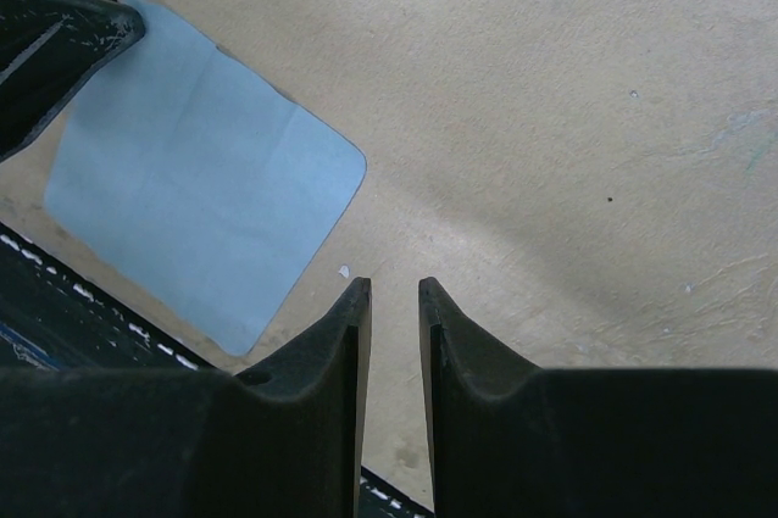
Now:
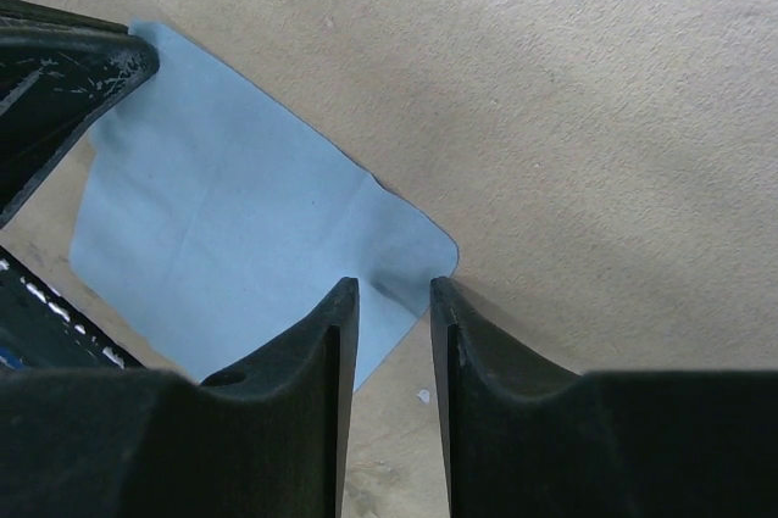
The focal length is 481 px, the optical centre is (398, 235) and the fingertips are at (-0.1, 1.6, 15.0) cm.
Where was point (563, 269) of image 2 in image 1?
[429, 148]
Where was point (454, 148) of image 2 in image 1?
[346, 68]
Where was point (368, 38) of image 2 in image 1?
out of view
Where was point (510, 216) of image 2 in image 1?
[389, 113]
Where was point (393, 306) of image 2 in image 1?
[320, 207]
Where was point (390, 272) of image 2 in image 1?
[316, 179]
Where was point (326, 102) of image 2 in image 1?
[254, 44]
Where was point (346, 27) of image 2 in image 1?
out of view
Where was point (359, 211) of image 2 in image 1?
[288, 130]
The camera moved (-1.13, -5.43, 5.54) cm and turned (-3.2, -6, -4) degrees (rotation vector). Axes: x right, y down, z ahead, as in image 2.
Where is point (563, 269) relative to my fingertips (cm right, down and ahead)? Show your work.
In image 1: (429, 148)
Lens distortion: small
Corrected for the turn = (429, 148) rotated by (3.2, 6, 4) degrees = (488, 123)
Disparity in y = 123 - 269 = -146 px
Pixels from centre = 123 - 235 = -112 px
Depth = (focal length × move down - pixels from centre × move ahead) / disparity = (481 × (-5.43) - (-112) × 5.54) / (-146) = (-2611.83 - (-620.48)) / (-146) = -1991.35 / (-146) = 13.6 cm
Right of the camera = (x - centre x) × depth / focal length = (563 - 398) × 13.6 / 481 = 4.7 cm
Down from the camera = (y - centre y) × depth / focal length = (269 - 235) × 13.6 / 481 = 1.0 cm
Offset = (right, down, depth) - fingertips = (4.7, 1.0, 13.6) - (-0.1, 1.6, 15.0) = (4.8, -0.6, -1.4) cm
Would closing now pinch that exact spot? maybe
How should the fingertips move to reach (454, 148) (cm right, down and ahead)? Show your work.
In image 1: (346, 68)
Lens distortion: small
Corrected for the turn = (346, 68) rotated by (3.2, 6, 4) degrees = (409, 37)
Disparity in y = 37 - 148 = -111 px
Pixels from centre = 37 - 235 = -198 px
Depth = (focal length × move down - pixels from centre × move ahead) / disparity = (481 × (-5.43) - (-198) × 5.54) / (-111) = (-2611.83 - (-1096.92)) / (-111) = -1514.91 / (-111) = 13.6 cm
Right of the camera = (x - centre x) × depth / focal length = (454 - 398) × 13.6 / 481 = 1.6 cm
Down from the camera = (y - centre y) × depth / focal length = (148 - 235) × 13.6 / 481 = -2.5 cm
Offset = (right, down, depth) - fingertips = (1.6, -2.5, 13.6) - (-0.1, 1.6, 15.0) = (1.7, -4.1, -1.4) cm
Would closing now pinch that exact spot? no
